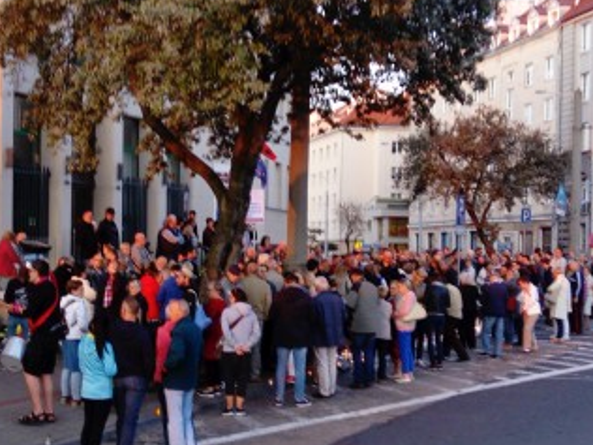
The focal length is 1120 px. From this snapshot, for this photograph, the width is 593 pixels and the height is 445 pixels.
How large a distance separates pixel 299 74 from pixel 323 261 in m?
3.54

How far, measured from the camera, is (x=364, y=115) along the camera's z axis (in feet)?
66.2

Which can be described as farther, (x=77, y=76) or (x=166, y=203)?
(x=166, y=203)

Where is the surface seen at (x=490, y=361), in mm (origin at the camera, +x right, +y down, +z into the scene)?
(3603, 2602, 21471)

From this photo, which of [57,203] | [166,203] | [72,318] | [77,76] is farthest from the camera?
[166,203]

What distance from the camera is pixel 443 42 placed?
17755 mm

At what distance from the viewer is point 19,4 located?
54.6 feet

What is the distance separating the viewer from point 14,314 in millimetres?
15609

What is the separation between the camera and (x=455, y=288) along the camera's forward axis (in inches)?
817

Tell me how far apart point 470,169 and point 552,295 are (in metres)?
27.4

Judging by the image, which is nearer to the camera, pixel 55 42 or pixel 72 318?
pixel 72 318

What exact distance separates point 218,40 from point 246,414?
4.82m

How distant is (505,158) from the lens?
52504 mm

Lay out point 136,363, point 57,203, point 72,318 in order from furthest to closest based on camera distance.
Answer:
point 57,203 > point 72,318 > point 136,363

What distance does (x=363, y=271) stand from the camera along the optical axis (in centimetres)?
1790

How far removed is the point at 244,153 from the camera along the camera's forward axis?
58.2 ft

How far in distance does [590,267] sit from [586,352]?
6911 millimetres

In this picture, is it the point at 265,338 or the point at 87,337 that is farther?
the point at 265,338

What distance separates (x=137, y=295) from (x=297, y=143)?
7893 millimetres

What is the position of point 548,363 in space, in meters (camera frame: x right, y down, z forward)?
(4.57, 2.57, 21.05)

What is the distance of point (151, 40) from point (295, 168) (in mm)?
5327

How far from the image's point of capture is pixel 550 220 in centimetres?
7297

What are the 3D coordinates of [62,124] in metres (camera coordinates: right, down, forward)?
(-3.59, -1.51, 17.07)
